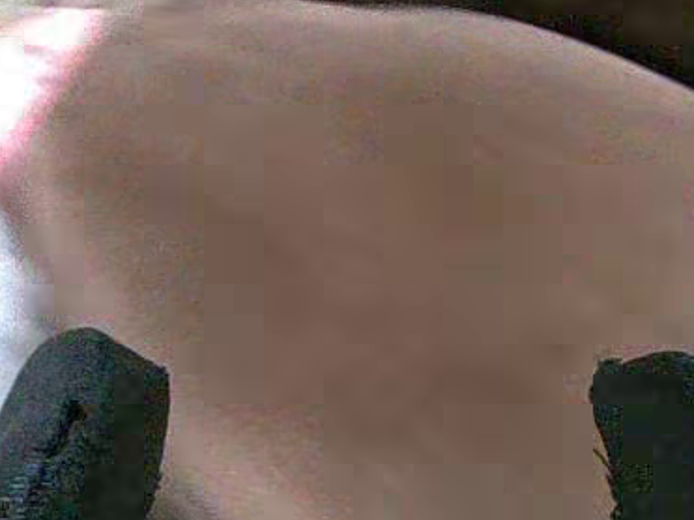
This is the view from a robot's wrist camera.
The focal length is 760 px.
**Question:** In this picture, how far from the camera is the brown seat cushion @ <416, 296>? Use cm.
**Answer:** 36.5 cm

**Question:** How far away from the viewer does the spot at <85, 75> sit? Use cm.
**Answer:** 56.4 cm

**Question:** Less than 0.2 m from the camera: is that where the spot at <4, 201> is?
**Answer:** nope

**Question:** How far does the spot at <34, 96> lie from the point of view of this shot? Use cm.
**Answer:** 63.2 cm

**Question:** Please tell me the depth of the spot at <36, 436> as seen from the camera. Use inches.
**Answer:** 2.7 in

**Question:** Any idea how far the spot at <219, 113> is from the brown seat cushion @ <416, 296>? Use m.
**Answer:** 0.196 m

